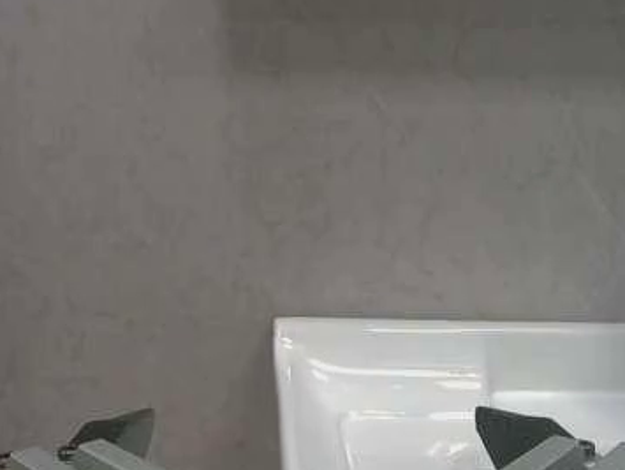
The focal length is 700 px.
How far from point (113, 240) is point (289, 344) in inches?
7.75

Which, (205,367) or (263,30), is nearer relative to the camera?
(263,30)

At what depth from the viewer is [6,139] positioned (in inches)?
24.81

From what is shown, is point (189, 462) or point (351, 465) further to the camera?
point (189, 462)

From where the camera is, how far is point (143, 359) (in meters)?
0.689

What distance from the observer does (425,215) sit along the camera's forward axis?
683 mm

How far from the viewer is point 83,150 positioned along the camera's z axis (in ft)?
2.098

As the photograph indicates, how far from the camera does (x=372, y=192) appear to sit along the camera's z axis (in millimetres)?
673

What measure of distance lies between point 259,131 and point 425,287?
0.227 metres

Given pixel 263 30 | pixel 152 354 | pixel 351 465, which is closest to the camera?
pixel 351 465

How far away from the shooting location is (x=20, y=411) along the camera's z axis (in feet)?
2.260

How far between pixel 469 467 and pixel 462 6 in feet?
1.340

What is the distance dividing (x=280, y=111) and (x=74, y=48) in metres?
0.194

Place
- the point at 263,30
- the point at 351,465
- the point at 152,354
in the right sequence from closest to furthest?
the point at 351,465 → the point at 263,30 → the point at 152,354

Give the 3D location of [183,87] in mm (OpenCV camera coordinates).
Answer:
(-118, -135, 636)

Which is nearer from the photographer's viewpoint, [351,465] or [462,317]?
[351,465]

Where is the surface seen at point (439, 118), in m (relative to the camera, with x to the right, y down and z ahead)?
(0.119, -0.109, 0.664)

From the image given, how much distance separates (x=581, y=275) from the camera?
0.713m

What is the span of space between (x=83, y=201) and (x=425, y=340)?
35.6cm

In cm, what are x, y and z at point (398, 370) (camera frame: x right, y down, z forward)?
(8.3, 13.1, 66.7)

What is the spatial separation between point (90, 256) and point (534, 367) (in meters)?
0.452

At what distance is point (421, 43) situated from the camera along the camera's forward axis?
0.647 meters

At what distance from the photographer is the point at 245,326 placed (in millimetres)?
692
